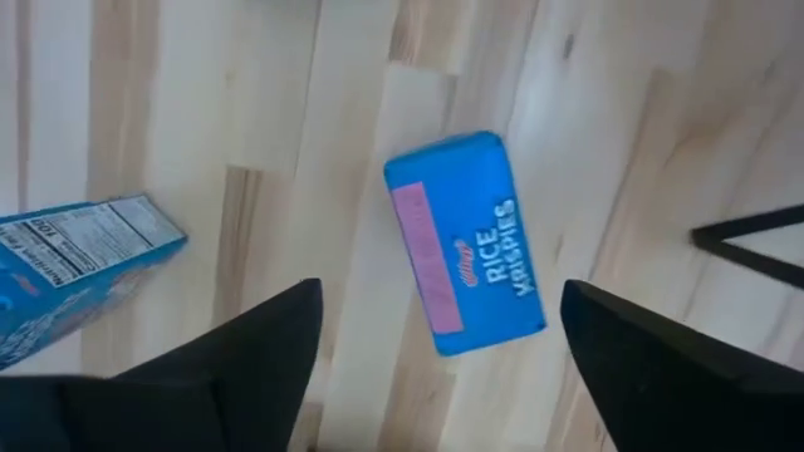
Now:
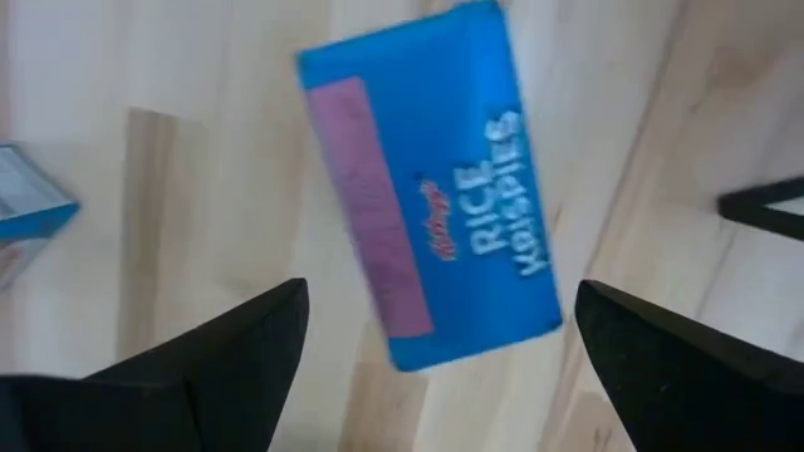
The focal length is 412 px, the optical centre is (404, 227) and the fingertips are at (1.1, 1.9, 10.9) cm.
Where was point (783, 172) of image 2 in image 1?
[740, 212]
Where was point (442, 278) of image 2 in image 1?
[469, 297]
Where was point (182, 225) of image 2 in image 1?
[264, 251]
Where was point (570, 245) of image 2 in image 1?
[571, 266]
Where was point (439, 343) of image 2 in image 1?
[467, 337]
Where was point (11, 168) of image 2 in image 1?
[147, 211]
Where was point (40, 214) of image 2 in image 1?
[167, 245]
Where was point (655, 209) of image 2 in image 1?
[639, 240]
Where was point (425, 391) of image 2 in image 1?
[452, 386]
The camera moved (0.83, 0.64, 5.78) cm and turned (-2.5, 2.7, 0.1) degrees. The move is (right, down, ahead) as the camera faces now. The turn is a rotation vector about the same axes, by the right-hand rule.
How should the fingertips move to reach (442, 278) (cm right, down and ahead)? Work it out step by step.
Match in image 1: (469, 297)
Lens distortion: small
Without the rotation = (469, 297) rotated by (2.5, -2.7, -0.1) degrees = (449, 278)
Parallax in x = 449 - 442 = 7 px, too small to triangulate
Depth by eye: about 8.6 cm
Right of the camera = (x - centre x) * depth / focal length = (442 - 404) * 8.6 / 412 = 0.8 cm
Down from the camera = (y - centre y) * depth / focal length = (278 - 227) * 8.6 / 412 = 1.1 cm
From the fingertips = (right, down, depth) - fingertips = (0.8, 1.1, 8.6) - (1.1, 1.9, 10.9) = (-0.3, -0.8, -2.3) cm
Is that point where the fingertips would close? maybe
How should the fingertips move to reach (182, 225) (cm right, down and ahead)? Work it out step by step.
Match in image 1: (264, 251)
Lens distortion: small
Without the rotation = (264, 251) rotated by (2.5, -2.7, -0.1) degrees = (242, 234)
Parallax in x = 242 - 182 = 60 px
Pixels from centre = 242 - 404 = -162 px
Depth = (focal length * move right - pixels from centre * move ahead) / parallax = (412 * 0.83 - (-162) * 5.78) / 60 = (341.96 - (-936.36)) / 60 = 1278.32 / 60 = 21.3 cm
Right of the camera = (x - centre x) * depth / focal length = (182 - 404) * 21.3 / 412 = -11.5 cm
Down from the camera = (y - centre y) * depth / focal length = (225 - 227) * 21.3 / 412 = -0.1 cm
From the fingertips = (right, down, depth) - fingertips = (-11.5, -0.1, 21.3) - (1.1, 1.9, 10.9) = (-12.6, -2.0, 10.4) cm
Is that point where the fingertips would close? no
